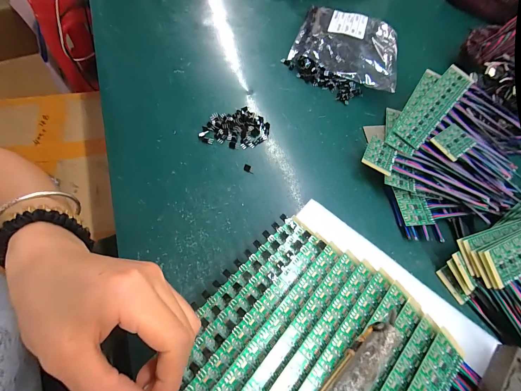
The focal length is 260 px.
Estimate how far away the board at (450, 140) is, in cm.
28.7
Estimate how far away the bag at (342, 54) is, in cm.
37.1
